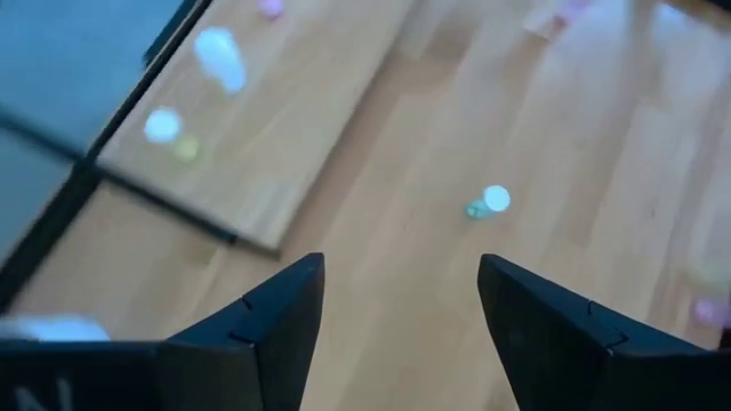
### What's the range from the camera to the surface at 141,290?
The surface at 141,290 has a depth from the camera of 15.1 inches.

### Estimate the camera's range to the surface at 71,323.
The estimated depth of the surface at 71,323 from the camera is 13.9 inches.

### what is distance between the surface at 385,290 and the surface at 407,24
The distance separating the surface at 385,290 and the surface at 407,24 is roughly 13.4 inches.

